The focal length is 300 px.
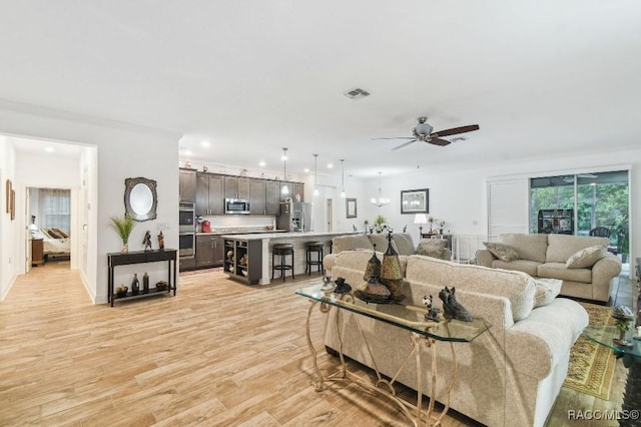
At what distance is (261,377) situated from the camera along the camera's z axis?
2.46 meters

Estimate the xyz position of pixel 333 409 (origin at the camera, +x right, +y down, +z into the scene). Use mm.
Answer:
(86, 1346, 2064)

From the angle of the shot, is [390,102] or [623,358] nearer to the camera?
[623,358]

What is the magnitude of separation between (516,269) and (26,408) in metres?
6.30

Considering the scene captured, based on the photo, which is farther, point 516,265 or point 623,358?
point 516,265

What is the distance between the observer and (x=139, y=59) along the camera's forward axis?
2775 millimetres

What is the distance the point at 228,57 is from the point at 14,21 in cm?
153

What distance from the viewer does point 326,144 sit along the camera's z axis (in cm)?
600

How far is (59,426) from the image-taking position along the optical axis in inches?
75.2

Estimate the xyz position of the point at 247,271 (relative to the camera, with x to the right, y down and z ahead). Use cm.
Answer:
(-138, 109, 570)

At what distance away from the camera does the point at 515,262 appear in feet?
17.8

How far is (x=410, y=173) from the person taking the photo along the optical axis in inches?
393

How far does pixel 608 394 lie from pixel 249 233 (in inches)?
299

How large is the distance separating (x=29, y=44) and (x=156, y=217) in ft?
9.45

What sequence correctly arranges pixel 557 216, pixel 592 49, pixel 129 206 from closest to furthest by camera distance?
pixel 592 49
pixel 129 206
pixel 557 216

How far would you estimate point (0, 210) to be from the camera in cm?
457

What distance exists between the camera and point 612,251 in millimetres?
6465

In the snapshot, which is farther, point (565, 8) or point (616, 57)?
point (616, 57)

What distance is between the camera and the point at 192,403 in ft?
6.99

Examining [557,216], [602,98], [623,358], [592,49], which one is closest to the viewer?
[623,358]

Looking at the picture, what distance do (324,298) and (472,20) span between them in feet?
7.61

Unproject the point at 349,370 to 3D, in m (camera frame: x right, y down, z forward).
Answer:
(0.24, 1.34, 2.56)

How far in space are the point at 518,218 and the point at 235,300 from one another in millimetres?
7106
